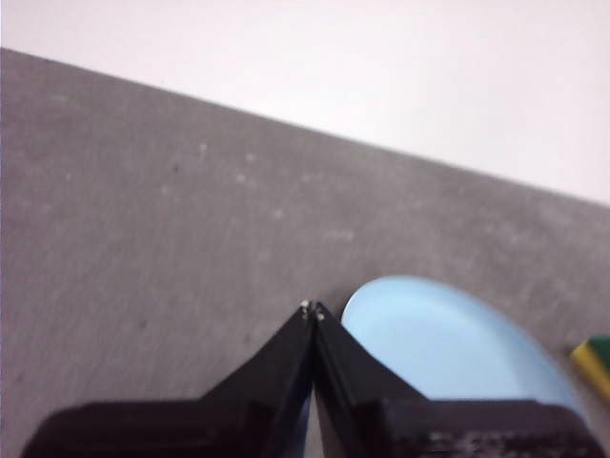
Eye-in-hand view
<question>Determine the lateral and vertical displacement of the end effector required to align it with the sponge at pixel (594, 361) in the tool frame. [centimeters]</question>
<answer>right 26.3, then down 18.5</answer>
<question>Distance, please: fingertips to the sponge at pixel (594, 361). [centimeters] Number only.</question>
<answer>39.1</answer>
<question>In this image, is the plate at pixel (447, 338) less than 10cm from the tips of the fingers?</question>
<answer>No</answer>
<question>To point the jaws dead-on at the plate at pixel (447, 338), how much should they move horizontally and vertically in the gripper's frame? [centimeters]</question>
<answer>right 12.2, then down 15.7</answer>
